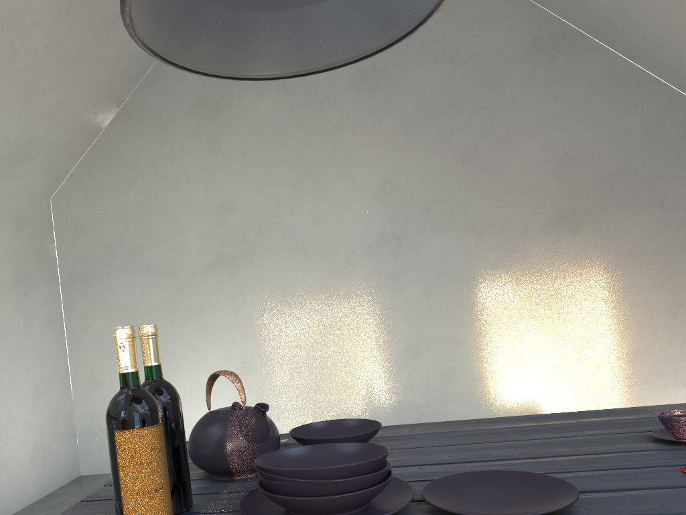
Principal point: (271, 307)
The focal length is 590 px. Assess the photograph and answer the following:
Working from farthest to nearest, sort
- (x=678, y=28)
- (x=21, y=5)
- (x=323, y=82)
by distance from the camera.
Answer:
(x=323, y=82) → (x=678, y=28) → (x=21, y=5)

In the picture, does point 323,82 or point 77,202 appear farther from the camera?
point 77,202

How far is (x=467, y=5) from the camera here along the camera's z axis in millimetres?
4439

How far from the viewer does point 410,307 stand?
14.8 feet

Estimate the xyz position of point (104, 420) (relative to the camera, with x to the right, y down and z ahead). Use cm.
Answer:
(-141, 94, 492)

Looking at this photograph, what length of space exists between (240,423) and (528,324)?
369 centimetres

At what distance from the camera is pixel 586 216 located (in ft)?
14.1

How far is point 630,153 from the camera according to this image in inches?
167

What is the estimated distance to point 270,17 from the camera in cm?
93

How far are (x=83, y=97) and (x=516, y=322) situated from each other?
3649 mm

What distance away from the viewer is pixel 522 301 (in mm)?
4366

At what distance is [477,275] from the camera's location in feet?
14.5

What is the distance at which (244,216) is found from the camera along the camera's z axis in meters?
4.72

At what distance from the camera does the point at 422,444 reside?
1396 mm

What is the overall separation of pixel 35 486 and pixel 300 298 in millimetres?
2440

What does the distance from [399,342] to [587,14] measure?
267 cm

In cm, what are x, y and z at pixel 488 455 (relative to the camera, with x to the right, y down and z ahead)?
(45, 31, 123)

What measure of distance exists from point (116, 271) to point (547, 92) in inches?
143

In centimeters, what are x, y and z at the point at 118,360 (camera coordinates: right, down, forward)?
(-25, 9, 95)

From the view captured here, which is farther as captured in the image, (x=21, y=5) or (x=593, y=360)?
(x=593, y=360)

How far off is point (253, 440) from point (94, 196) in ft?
13.6

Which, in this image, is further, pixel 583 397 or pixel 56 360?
pixel 56 360

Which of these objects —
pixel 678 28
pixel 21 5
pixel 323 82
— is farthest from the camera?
pixel 323 82
